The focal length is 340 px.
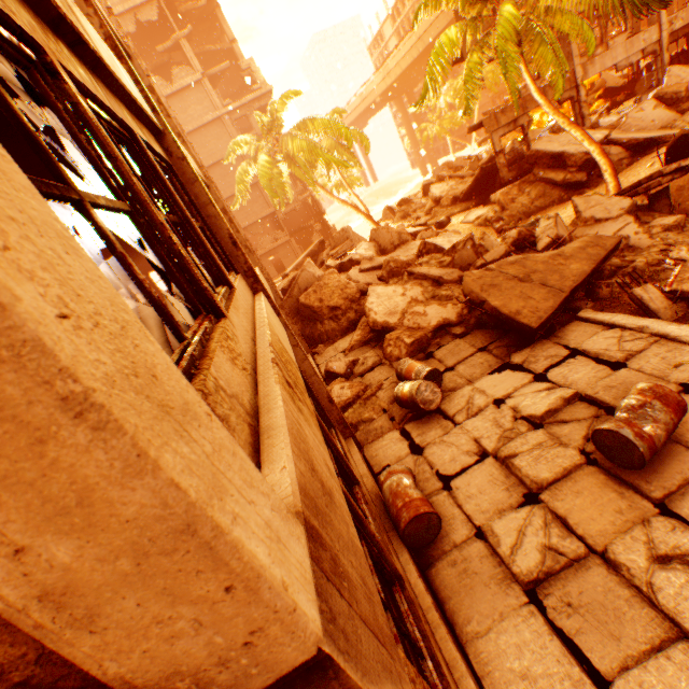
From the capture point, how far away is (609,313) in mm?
6418

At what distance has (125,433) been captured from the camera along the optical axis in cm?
48

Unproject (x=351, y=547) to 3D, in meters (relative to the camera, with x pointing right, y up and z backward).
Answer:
(0.03, -0.82, -1.39)

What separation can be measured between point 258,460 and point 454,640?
11.7 ft

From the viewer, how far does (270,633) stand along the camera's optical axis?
64cm

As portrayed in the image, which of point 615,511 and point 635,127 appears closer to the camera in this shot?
point 615,511

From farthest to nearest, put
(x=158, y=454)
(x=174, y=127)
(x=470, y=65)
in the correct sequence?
(x=470, y=65) > (x=174, y=127) > (x=158, y=454)

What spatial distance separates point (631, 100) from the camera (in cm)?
2036

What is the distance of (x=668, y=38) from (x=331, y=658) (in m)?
27.6

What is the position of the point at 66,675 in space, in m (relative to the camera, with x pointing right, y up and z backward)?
(-0.57, -0.68, -0.71)

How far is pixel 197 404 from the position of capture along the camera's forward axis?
0.76m

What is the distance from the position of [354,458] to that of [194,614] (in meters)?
5.46

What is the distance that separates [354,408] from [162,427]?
736 cm

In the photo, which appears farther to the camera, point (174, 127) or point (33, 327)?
point (174, 127)

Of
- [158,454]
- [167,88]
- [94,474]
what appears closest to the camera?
[94,474]

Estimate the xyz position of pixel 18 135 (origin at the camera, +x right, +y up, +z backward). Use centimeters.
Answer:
(-322, 207, -341)

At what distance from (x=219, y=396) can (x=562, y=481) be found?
4.56 meters

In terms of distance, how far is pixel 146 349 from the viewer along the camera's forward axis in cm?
68

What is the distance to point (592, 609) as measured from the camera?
317cm

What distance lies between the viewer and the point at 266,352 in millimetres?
2500

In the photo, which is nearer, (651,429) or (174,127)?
(651,429)

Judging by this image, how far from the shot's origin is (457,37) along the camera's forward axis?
1045cm

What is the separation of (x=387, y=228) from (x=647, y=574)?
1421 cm
